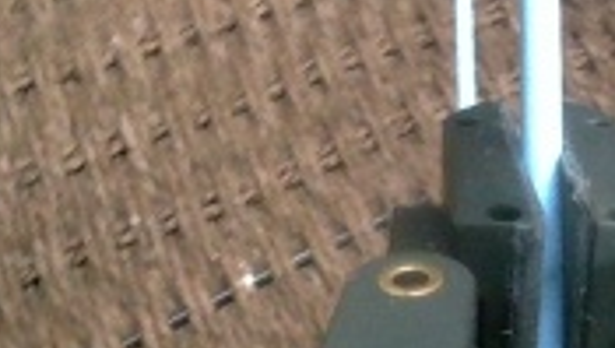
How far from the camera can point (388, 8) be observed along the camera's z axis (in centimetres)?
23.3

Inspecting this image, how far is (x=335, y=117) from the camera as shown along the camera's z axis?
0.713ft

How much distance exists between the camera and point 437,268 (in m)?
0.08

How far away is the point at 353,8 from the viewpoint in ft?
0.77

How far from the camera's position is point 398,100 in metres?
0.22

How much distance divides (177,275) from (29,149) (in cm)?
5.0

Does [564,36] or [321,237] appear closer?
[321,237]

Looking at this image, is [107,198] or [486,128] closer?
[486,128]

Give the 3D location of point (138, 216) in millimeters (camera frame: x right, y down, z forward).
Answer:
(-41, 11, 204)

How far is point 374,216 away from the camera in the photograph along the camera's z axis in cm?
20.5

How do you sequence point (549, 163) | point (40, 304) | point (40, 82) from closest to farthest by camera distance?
point (549, 163) → point (40, 304) → point (40, 82)

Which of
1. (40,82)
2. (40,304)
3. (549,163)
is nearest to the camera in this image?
(549,163)

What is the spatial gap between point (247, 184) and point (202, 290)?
0.100 feet

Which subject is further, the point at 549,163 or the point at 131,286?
the point at 131,286

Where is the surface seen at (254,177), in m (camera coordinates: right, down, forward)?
(-0.013, 0.001, 0.209)

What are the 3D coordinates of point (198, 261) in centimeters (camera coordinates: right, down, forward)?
(-2.6, 2.2, 19.9)

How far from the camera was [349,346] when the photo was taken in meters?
0.07

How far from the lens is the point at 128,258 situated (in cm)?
19.9

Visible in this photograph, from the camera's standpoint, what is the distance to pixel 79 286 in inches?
7.72

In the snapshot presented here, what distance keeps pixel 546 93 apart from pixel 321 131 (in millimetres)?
119

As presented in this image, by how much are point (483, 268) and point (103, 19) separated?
0.17 m

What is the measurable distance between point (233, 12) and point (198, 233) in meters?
0.07

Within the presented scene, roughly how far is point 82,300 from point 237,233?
3.9 centimetres
